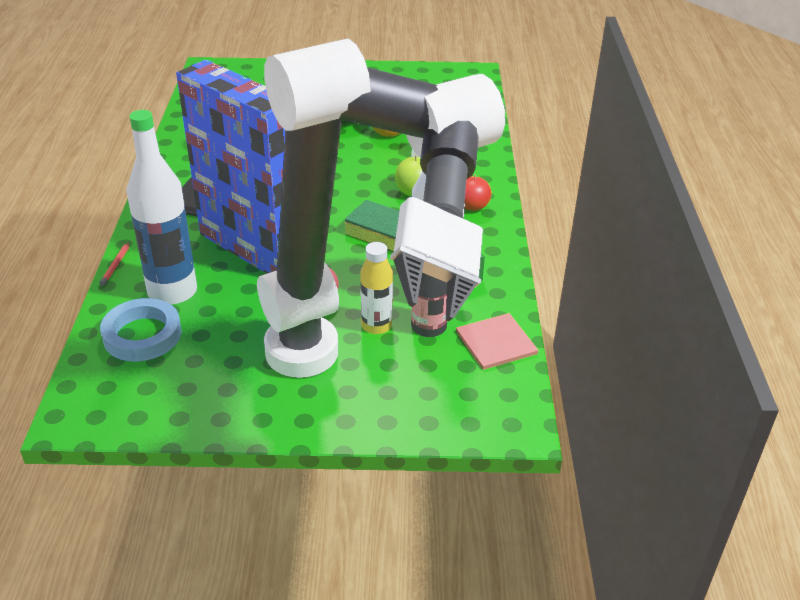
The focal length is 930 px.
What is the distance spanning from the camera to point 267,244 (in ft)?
4.71

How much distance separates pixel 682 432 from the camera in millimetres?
1427

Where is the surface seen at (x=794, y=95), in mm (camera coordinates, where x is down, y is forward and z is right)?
(-845, 3845, 1629)

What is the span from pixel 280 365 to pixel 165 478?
3.600 feet

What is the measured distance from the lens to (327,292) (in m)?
1.24

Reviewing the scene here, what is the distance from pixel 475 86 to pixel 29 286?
2.17 m

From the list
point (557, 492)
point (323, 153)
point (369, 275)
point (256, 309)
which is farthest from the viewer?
point (557, 492)

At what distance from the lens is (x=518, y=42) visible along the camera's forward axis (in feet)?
13.79

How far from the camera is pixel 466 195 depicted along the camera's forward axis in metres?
1.59

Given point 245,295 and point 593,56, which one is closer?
point 245,295

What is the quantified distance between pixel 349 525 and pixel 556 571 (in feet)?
1.57

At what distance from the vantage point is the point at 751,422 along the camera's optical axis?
3.773ft

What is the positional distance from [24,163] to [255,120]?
2.36 m

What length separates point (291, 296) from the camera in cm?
122.2

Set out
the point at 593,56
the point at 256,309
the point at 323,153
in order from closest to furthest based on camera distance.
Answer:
the point at 323,153
the point at 256,309
the point at 593,56

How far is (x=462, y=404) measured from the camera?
1264 mm

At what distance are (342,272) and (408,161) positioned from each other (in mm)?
265

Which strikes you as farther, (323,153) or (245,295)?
(245,295)

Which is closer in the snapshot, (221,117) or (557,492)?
(221,117)

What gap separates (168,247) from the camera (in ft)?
4.44

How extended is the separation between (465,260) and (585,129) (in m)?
2.81

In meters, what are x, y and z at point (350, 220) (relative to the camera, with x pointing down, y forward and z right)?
(-0.132, 1.541, -0.082)

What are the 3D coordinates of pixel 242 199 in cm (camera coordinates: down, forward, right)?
(-15.3, 142.0, -24.0)
